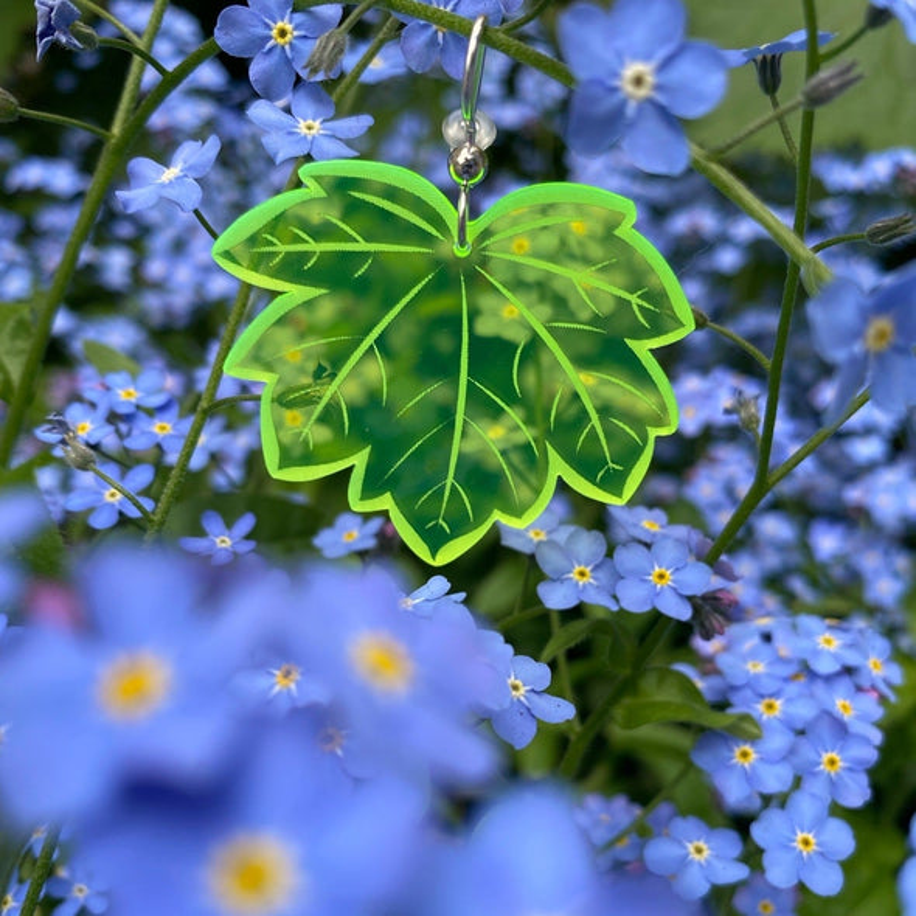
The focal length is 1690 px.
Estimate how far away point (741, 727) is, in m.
0.121
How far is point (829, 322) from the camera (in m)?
0.090
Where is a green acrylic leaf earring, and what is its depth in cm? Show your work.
Location: (455, 340)
Endpoints: (218, 261), (674, 401)
Size in the image = √((674 - 218)² + (401 - 261)²) = 477 px
Actual size ≈ 3.2 cm
Depth = focal length × actual size / size in the image = 1690 × 3.2 / 477 = 11.3 cm
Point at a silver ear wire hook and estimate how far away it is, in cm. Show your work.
Location: (468, 131)
Endpoints: (461, 249), (480, 16)
Size in the image = √((480 - 461)² + (249 - 16)²) = 234 px
Actual size ≈ 1.6 cm
Depth = focal length × actual size / size in the image = 1690 × 1.6 / 234 = 11.6 cm
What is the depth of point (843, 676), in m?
0.128
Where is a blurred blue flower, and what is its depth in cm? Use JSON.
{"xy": [306, 126], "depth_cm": 11.7}
